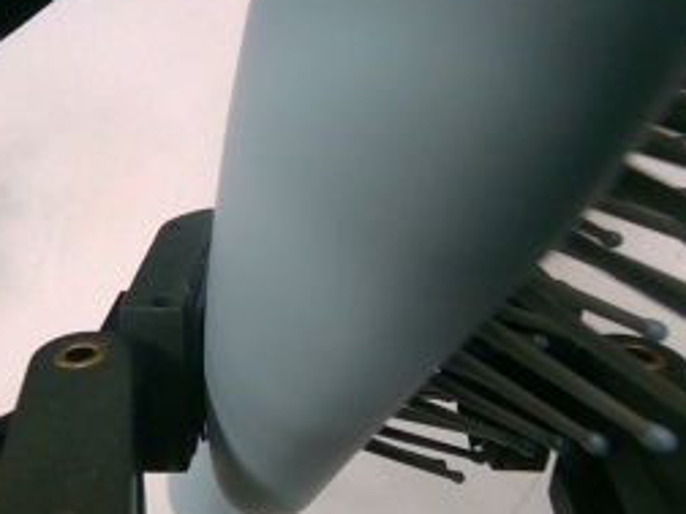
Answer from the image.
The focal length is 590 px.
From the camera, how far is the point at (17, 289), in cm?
31.8 centimeters
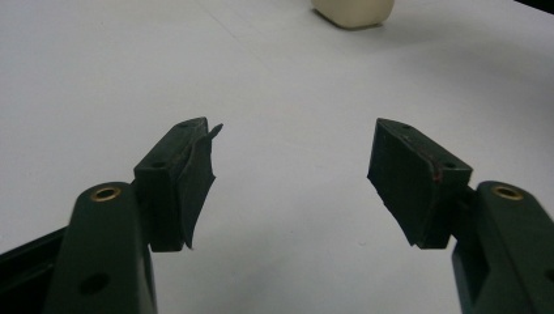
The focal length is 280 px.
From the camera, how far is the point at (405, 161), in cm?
8.8 centimeters
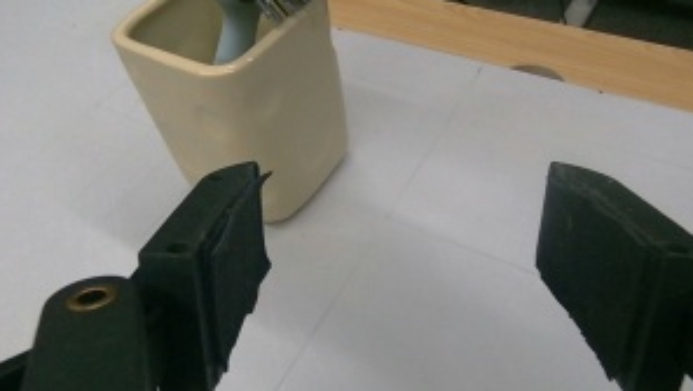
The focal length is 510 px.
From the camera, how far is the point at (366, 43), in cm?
39.0 centimeters
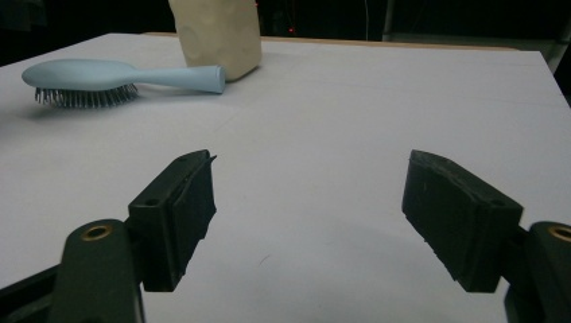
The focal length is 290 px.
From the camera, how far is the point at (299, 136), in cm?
25.0 centimeters
